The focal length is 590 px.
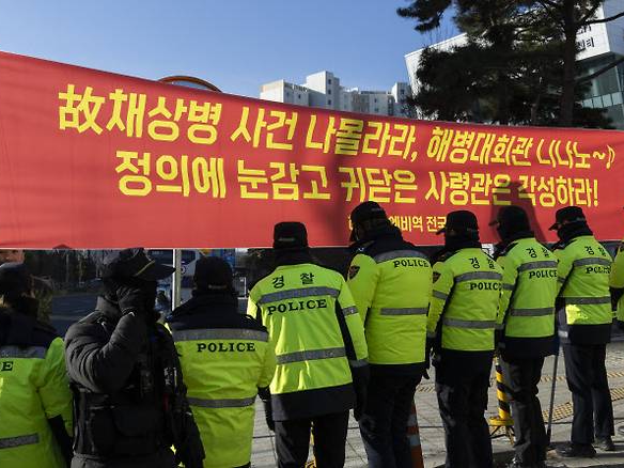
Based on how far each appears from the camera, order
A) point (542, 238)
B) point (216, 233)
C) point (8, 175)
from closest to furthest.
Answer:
point (8, 175)
point (216, 233)
point (542, 238)

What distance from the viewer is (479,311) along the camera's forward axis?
14.4 ft

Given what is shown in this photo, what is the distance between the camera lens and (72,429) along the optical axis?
254 cm

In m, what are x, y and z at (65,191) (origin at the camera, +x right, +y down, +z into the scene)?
(-1.71, -0.29, 4.05)

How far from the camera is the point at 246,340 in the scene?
9.30ft

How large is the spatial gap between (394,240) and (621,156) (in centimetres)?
398

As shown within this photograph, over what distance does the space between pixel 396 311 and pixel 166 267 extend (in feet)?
6.44

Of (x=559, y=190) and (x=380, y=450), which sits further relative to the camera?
(x=559, y=190)

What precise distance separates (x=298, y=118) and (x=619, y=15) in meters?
13.5

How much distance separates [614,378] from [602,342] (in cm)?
410

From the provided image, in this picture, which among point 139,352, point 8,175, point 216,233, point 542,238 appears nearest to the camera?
point 139,352

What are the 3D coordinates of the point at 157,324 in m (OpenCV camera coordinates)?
(-0.65, 0.38, 2.48)

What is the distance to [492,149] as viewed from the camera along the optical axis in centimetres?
602

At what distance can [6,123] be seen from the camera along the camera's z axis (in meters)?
3.87

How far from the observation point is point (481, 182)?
591cm

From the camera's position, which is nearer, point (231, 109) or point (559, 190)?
point (231, 109)

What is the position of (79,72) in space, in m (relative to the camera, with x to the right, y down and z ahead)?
(-1.65, -1.15, 4.16)

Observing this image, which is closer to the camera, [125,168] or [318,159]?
[125,168]

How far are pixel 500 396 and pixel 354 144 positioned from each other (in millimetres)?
2672

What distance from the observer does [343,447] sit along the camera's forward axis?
11.7 ft

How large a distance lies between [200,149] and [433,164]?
233cm

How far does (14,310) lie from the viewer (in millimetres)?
2623

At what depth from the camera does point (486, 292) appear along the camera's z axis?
4407 millimetres
